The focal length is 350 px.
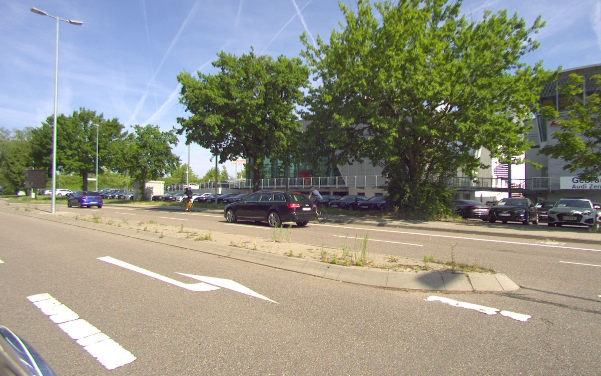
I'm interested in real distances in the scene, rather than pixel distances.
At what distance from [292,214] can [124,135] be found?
5334 centimetres

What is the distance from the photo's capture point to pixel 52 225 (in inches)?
568

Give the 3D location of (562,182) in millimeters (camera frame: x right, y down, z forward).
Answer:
(21411, -471, 28237)

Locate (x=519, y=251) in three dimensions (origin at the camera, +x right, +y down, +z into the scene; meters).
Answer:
(5.47, 1.54, 8.68)

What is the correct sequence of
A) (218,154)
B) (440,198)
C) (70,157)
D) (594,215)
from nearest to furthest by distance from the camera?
(594,215), (440,198), (218,154), (70,157)

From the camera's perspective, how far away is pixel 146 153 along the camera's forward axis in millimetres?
38425

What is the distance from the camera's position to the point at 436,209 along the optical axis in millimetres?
18729

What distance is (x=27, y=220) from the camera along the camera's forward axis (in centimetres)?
1721

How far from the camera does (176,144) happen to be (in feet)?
135

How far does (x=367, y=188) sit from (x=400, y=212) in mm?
23264

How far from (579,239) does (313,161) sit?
12.5m

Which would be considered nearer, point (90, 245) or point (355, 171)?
point (90, 245)

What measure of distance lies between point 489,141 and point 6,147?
9742 cm

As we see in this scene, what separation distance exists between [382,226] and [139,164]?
3398cm

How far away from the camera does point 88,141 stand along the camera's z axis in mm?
55453

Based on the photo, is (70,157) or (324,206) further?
(70,157)

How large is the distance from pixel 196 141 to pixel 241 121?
4420mm

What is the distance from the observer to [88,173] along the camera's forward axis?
55892 mm

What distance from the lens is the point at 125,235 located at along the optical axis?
10.5m

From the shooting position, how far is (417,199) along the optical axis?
19.0 meters

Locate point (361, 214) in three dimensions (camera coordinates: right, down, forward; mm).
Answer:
(3646, 1512, 20745)

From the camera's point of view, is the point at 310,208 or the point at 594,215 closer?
the point at 310,208

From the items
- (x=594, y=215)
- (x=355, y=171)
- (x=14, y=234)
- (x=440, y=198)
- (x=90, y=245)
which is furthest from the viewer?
(x=355, y=171)
